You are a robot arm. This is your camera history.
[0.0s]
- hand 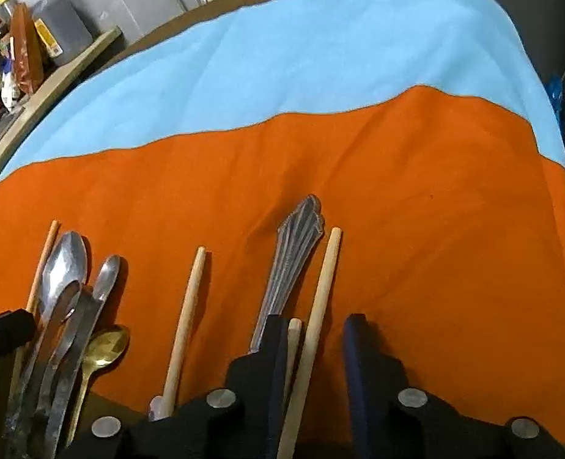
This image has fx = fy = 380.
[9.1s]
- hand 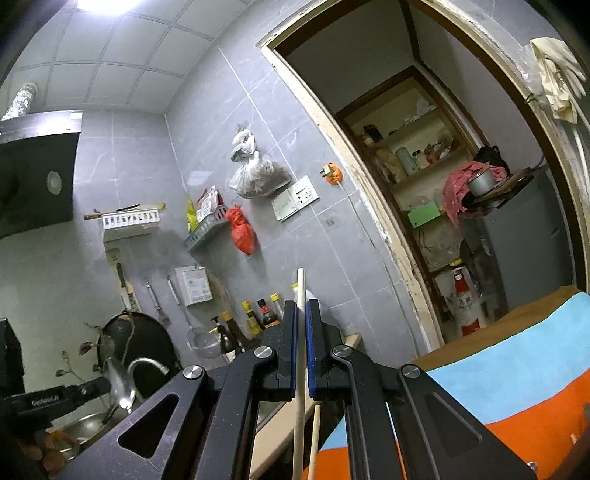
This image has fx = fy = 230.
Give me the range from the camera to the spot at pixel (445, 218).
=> 155.3 cm
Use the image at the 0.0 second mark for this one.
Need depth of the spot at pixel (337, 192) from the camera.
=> 15.8 cm
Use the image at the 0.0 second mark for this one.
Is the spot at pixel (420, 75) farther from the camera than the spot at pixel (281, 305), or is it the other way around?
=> the spot at pixel (420, 75)
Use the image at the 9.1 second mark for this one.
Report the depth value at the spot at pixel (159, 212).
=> 79.3 cm
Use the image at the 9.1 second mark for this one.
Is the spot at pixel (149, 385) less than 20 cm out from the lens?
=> no
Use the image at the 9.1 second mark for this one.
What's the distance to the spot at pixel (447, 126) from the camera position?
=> 138.9 cm
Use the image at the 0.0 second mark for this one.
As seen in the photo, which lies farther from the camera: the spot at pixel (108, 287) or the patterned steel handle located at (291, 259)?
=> the spot at pixel (108, 287)
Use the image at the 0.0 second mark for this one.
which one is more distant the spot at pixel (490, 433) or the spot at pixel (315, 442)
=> the spot at pixel (315, 442)
